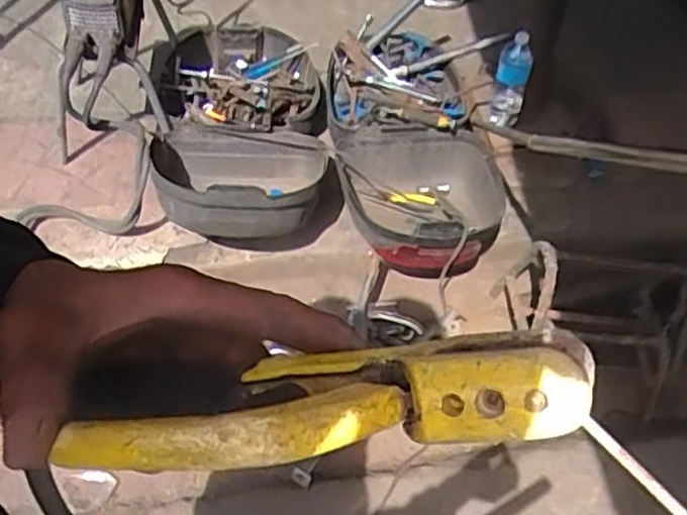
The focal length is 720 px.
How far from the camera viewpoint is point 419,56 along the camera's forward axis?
184.3 cm

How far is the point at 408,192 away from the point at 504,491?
69.9cm

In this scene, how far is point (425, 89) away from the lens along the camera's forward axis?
181.0 centimetres

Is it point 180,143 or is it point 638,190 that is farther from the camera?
point 638,190

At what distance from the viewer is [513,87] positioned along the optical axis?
178.8cm

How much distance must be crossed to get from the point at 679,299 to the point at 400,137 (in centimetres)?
72.7

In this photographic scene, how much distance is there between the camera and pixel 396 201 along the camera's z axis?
171.8cm

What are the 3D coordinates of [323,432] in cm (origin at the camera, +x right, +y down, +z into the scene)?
(-0.6, 5.3, 21.9)

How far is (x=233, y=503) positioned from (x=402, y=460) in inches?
13.90

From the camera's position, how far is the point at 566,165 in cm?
179.7

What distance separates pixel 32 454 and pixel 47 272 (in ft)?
0.336

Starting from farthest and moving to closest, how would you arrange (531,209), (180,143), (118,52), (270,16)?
1. (270,16)
2. (531,209)
3. (180,143)
4. (118,52)

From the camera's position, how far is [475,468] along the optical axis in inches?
57.80

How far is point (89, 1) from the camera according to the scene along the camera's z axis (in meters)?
1.346

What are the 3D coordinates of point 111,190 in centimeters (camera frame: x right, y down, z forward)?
(-53.4, -15.5, 167.0)

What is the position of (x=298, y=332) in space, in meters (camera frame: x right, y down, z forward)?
(-0.018, 0.029, 0.284)

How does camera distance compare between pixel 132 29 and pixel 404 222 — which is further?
pixel 404 222

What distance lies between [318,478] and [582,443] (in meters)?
0.546

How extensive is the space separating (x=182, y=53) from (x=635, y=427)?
132.3 cm

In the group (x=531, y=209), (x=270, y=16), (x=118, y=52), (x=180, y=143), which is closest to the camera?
(x=118, y=52)

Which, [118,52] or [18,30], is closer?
[118,52]

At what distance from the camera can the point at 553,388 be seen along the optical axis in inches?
8.61

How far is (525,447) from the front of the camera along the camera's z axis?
1509 mm
